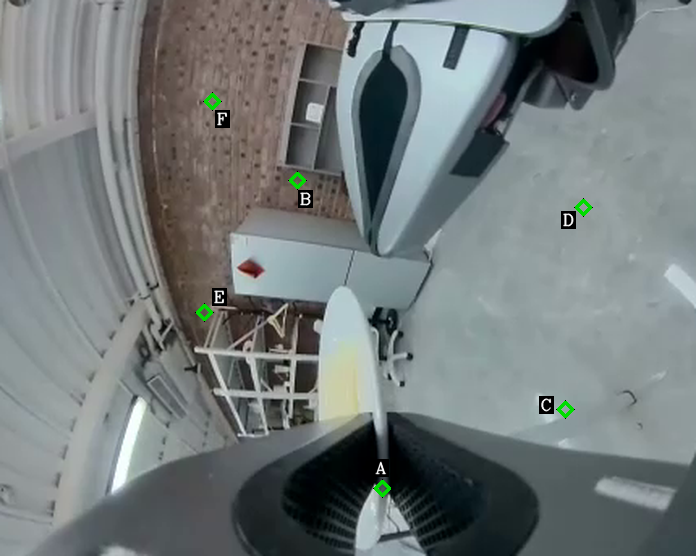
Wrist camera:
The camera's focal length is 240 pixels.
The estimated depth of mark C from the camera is 0.66 metres.
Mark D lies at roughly 0.71 metres from the camera.
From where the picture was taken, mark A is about 0.09 metres away.
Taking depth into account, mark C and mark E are 3.31 metres apart.
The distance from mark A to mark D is 1.19 metres.
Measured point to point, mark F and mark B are 0.88 metres apart.
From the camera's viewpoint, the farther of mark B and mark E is mark E.
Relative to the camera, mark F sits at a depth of 1.48 metres.
